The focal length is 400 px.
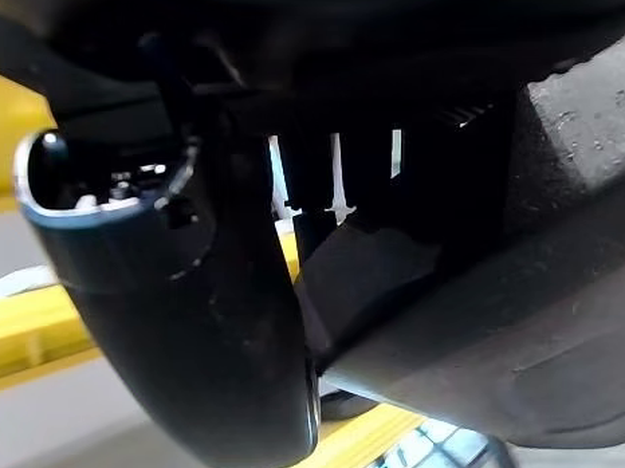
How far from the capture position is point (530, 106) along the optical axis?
75mm

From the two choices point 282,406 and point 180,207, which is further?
point 282,406

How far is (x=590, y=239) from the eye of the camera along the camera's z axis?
69mm

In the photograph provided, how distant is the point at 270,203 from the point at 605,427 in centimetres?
10.7

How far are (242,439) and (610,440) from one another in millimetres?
107

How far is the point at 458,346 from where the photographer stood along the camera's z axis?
3.13 inches

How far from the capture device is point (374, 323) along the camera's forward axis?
0.08 m

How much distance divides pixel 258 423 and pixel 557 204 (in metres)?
0.07

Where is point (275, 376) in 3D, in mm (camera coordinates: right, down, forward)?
(-7, 26, 73)

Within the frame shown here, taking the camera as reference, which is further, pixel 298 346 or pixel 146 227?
pixel 298 346

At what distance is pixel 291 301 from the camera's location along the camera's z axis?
0.249 ft

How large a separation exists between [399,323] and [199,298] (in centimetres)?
3.9

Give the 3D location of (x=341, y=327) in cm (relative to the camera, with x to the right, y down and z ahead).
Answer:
(0.6, 2.0, 8.4)

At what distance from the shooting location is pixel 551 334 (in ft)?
0.26

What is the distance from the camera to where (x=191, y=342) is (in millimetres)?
64

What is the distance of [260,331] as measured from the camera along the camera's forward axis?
0.07 m

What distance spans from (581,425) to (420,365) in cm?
5.4

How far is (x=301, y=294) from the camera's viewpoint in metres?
0.09

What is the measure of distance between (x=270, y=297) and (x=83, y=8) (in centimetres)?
4.5

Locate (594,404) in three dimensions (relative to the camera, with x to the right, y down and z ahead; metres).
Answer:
(0.070, 0.042, 0.094)

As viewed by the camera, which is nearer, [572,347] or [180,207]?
[180,207]
